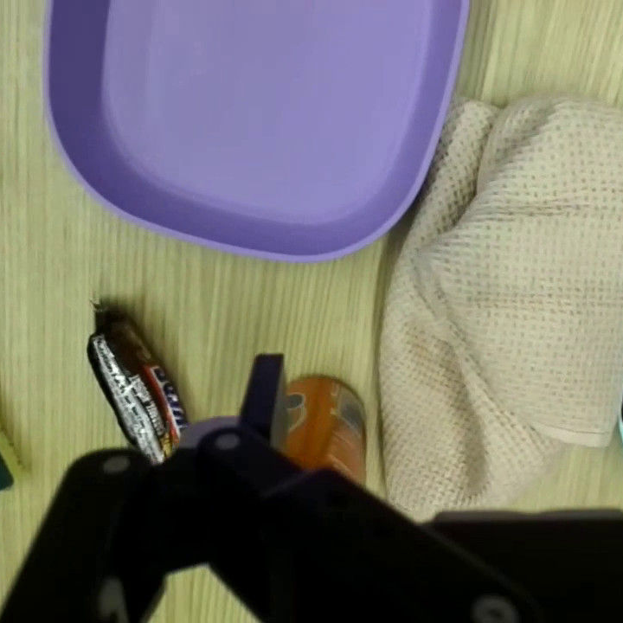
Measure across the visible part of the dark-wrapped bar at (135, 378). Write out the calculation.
True size ≈ 3.2 cm
Edges: (105, 396), (160, 364)
Size in pixels = sqrt((160 - 105)^2 + (396 - 364)^2) = 64 px
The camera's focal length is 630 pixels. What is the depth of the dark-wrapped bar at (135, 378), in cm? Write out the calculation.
Distance from the camera = focal length * true size / size in pixels = 630 * 3.2 / 64 = 31.5 cm
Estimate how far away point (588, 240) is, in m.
0.268
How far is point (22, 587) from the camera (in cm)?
7.9
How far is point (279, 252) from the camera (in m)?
0.307
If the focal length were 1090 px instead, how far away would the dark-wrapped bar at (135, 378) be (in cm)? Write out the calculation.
Distance from the camera = focal length * true size / size in pixels = 1090 * 3.2 / 64 = 54.5 cm
